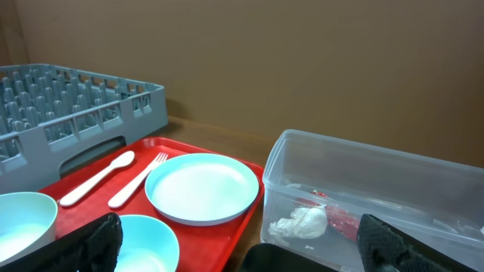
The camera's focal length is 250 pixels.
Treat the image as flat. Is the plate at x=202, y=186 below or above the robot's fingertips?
Above.

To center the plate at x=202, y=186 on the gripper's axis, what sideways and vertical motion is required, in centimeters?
Left by 6.6 cm / down by 18.3 cm.

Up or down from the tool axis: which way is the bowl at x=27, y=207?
Down.

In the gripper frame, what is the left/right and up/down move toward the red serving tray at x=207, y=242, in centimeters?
Left by 4.2 cm / down by 18.8 cm.

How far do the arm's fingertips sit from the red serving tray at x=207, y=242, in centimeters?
24.9 cm.

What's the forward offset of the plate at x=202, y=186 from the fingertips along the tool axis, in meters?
0.274 m.

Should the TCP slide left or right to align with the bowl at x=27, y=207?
Left.

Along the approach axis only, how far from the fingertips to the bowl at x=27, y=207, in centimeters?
16.5 cm.

